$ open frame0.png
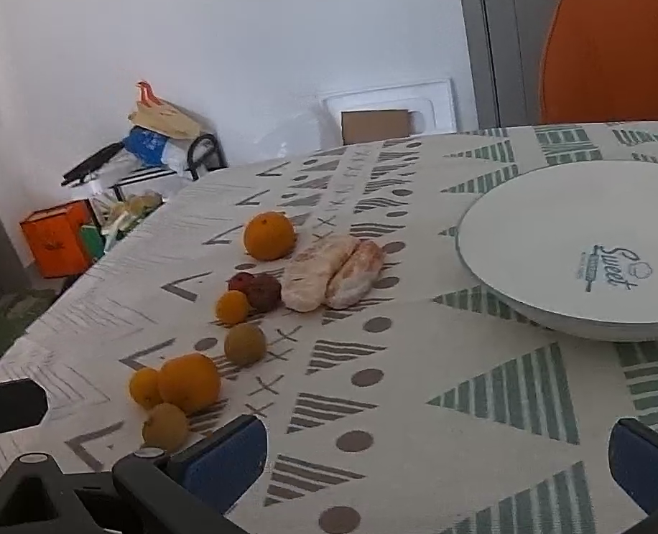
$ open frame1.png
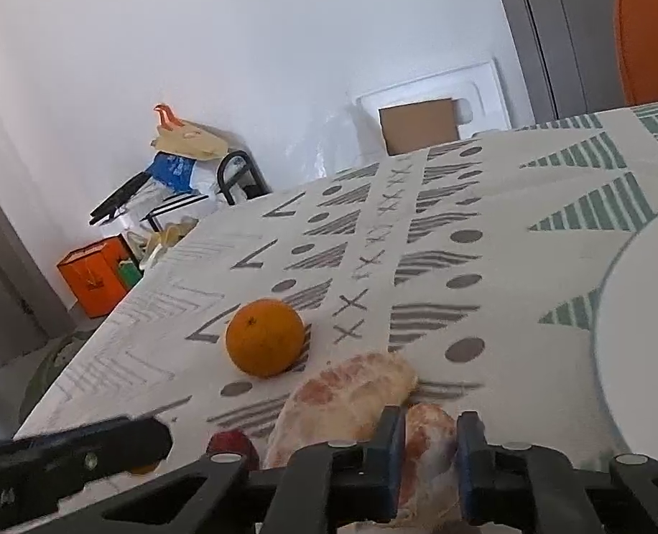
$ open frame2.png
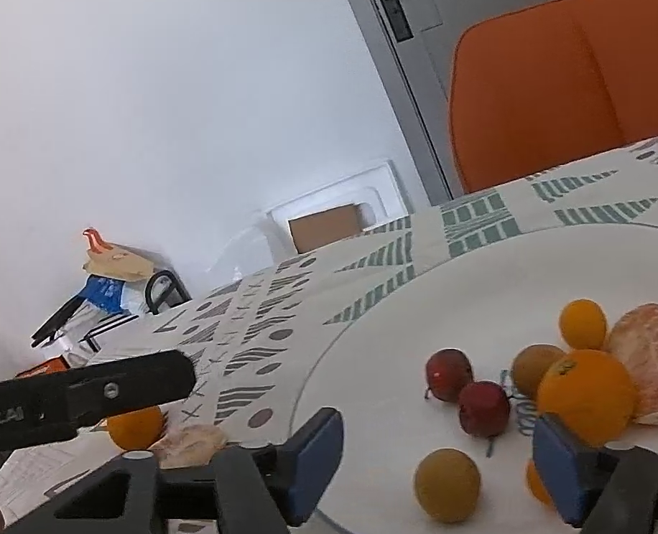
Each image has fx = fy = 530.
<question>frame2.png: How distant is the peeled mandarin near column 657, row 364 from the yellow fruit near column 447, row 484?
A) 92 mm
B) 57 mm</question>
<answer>A</answer>
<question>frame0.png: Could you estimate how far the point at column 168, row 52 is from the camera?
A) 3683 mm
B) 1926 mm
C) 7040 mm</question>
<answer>B</answer>
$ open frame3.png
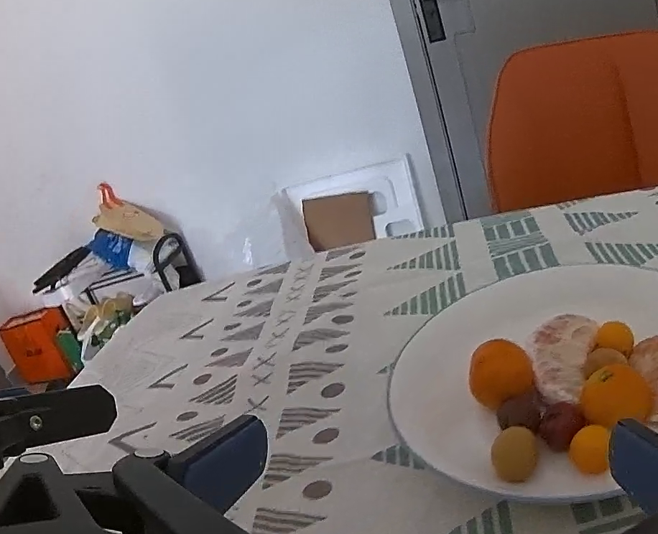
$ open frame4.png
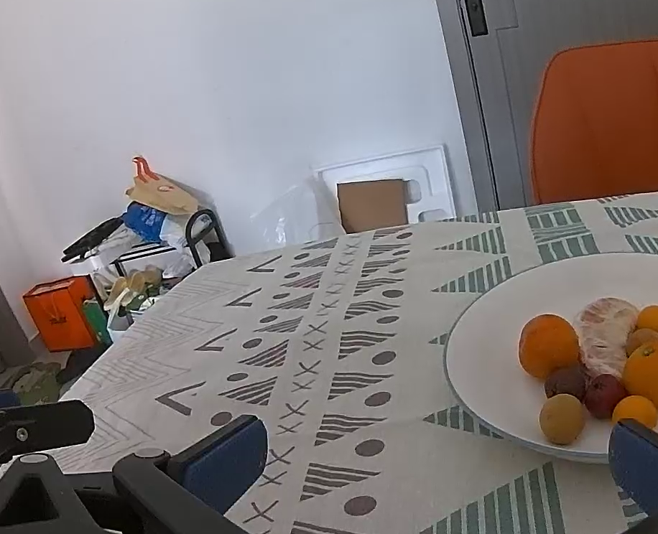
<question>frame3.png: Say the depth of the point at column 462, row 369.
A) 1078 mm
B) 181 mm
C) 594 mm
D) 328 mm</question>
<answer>D</answer>
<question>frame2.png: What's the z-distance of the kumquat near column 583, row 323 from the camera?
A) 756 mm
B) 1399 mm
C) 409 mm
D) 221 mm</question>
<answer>D</answer>
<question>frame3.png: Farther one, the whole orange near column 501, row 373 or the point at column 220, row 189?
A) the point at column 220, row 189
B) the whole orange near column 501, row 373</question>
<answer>A</answer>
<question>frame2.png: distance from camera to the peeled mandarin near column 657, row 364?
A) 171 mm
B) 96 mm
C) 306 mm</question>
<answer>A</answer>
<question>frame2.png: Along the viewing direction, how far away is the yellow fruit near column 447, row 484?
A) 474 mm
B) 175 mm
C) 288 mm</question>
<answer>B</answer>
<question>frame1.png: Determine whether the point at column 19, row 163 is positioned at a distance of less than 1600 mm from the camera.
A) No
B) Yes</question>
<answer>A</answer>
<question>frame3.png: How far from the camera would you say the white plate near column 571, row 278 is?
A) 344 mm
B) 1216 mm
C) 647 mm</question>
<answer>A</answer>
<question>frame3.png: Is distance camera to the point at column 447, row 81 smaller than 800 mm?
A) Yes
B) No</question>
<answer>B</answer>
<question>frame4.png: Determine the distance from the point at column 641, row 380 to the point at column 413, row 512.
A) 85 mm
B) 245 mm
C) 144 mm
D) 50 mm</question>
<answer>C</answer>
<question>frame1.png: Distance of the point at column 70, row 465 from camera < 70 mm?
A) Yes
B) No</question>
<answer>B</answer>
